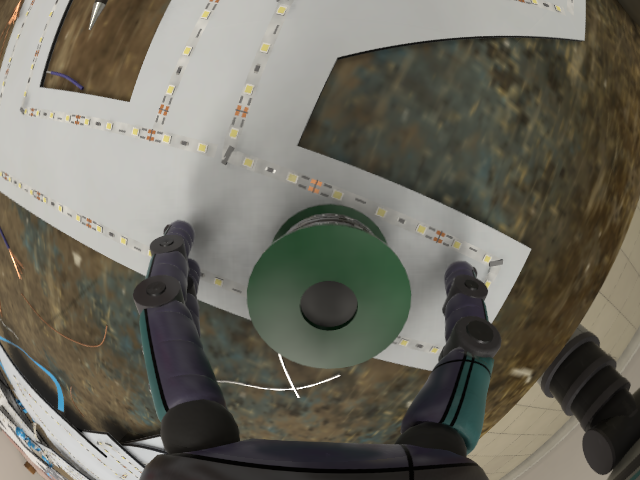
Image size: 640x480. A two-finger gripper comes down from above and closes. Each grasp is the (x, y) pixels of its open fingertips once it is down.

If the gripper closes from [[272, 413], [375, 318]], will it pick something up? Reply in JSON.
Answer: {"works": false, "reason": "finger_hits_object"}

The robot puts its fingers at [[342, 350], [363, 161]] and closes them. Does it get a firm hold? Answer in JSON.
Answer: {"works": true}

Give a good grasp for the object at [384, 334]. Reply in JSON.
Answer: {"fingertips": [[235, 266], [418, 265]]}

